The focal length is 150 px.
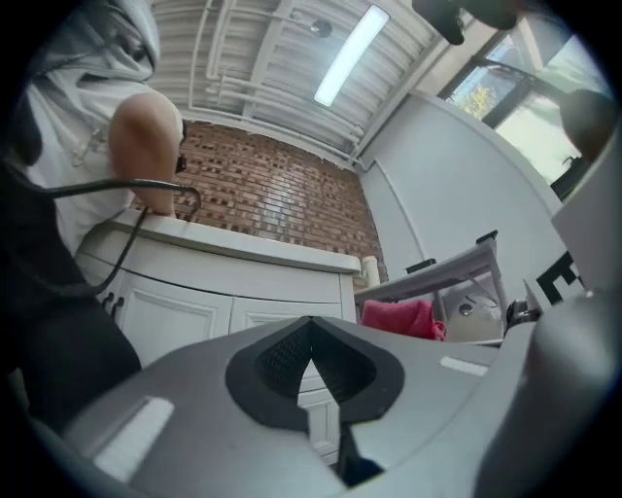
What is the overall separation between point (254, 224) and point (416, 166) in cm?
158.7

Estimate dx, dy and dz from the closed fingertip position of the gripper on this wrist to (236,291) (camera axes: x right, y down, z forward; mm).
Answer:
(-184, 51, 203)

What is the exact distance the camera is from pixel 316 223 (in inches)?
47.19

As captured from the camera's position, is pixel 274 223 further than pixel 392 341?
Yes

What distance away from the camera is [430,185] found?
41.08 inches

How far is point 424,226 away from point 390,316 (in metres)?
1.323

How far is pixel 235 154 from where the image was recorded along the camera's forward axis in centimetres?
114.8

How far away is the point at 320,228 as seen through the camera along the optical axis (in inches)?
47.09

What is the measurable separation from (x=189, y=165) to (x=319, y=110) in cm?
173.4

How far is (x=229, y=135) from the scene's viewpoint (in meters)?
1.241

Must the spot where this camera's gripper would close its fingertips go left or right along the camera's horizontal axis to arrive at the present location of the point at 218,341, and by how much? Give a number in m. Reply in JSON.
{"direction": "left", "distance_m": 0.057}

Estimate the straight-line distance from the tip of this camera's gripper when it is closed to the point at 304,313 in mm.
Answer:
272

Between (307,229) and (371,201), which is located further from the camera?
(371,201)

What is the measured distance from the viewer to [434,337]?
87 mm

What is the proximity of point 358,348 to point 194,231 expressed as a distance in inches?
14.98

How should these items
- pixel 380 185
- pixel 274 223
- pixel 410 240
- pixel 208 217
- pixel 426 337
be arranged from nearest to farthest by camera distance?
pixel 426 337 → pixel 208 217 → pixel 274 223 → pixel 410 240 → pixel 380 185

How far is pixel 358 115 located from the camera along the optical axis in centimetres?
167.4

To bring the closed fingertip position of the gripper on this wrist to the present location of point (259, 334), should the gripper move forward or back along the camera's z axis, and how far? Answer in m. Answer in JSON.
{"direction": "back", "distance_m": 0.035}

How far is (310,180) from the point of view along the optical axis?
1.440 m

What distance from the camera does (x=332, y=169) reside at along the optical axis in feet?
5.826

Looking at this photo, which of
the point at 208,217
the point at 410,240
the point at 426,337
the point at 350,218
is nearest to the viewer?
the point at 426,337

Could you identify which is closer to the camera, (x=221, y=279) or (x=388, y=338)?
(x=388, y=338)

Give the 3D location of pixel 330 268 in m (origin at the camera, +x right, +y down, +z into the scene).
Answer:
(0.056, 0.066, 0.428)

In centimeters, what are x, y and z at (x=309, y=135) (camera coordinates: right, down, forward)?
(-3.6, -162.1, 184.9)

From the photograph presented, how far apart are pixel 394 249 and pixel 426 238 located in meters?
0.333

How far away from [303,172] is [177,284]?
4.897ft

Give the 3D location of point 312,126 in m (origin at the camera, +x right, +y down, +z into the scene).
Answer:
(0.006, -1.702, 1.750)
